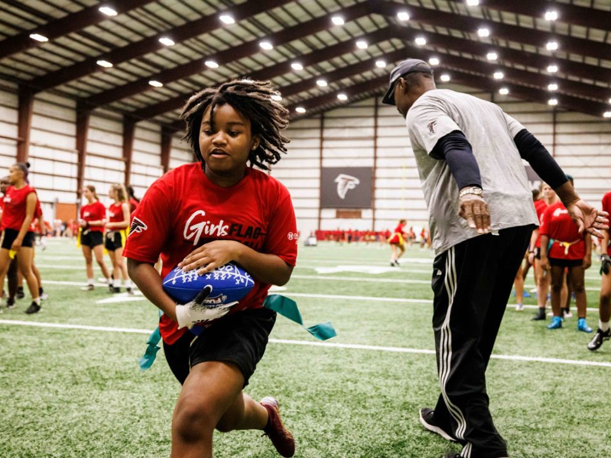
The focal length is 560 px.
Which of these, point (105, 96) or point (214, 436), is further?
point (105, 96)

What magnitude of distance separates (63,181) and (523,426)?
3456 cm

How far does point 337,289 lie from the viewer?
11.2 meters

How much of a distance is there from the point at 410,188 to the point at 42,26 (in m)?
27.2

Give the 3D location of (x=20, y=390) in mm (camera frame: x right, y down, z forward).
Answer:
(-2112, 1199, 4013)

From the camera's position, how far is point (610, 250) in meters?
6.16

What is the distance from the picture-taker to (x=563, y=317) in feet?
25.2

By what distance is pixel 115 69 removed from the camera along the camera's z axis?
30364mm

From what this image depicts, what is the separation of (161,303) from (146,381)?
8.49 ft

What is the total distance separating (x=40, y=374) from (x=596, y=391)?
4.41m

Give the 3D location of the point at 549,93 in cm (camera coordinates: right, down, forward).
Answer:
(1537, -854, 3604)

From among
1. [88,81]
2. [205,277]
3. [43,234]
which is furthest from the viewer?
[88,81]

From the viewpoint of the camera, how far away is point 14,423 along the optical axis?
3338mm

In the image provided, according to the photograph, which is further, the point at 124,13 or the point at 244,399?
the point at 124,13

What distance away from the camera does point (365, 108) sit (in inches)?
1713

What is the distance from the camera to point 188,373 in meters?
2.38

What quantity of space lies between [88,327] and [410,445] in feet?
15.5

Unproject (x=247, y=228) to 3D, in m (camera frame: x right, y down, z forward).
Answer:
(-0.24, 0.00, 2.27)

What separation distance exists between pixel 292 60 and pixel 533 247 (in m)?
25.1

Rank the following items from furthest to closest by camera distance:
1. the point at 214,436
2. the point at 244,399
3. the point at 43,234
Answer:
1. the point at 43,234
2. the point at 214,436
3. the point at 244,399

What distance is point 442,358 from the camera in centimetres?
292

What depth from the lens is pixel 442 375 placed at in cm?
292
